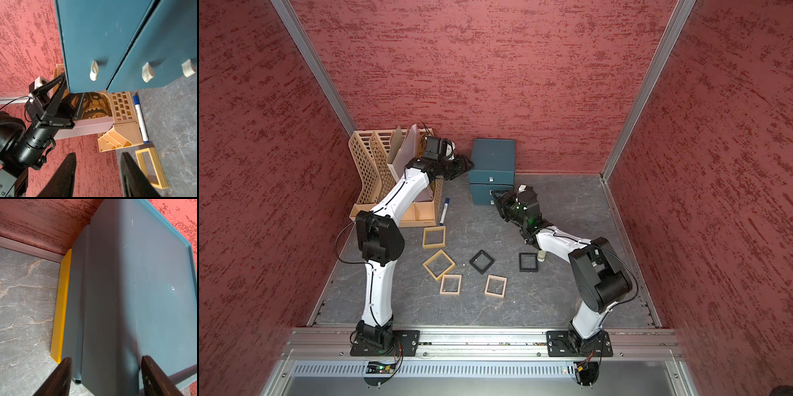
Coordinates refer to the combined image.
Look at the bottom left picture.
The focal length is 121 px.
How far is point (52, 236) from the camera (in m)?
0.268
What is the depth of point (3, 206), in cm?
19.7
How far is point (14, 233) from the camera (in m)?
0.254
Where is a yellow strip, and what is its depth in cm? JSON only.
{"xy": [60, 308], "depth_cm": 23.5}
